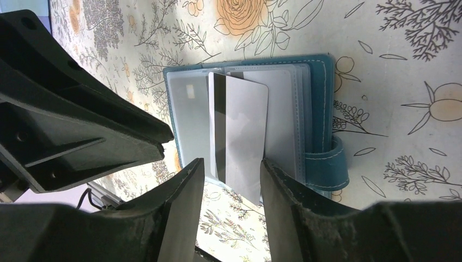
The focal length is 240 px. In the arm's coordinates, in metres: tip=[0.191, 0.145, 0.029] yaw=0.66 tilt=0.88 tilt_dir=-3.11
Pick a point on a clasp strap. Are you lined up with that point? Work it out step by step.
Clasp strap: at (327, 164)
Going straight down, the gripper lands at: (247, 154)
Offset right in the picture ≈ 0.053 m
Offset up in the picture ≈ 0.015 m (measured parallel to the ground, though from here the point appears below the landing spot)
Picture right, in the arm's axes = (cos(yaw), sin(yaw)) = (cos(0.66), sin(0.66)) = (0.790, 0.613)
Picture up, in the arm's axes = (-sin(yaw), cos(yaw)) = (-0.613, 0.790)
Move = offset right × picture right + offset up × picture up = 0.053 × (0.790, 0.613) + 0.015 × (-0.613, 0.790) = (0.033, 0.044) m
Goal = tip + move = (0.191, 0.145) + (0.033, 0.044) = (0.224, 0.189) m
Distance to move = √(0.033² + 0.044²) = 0.055 m
Lined up (within 0.02 m)? 0.055 ≥ 0.02, so no
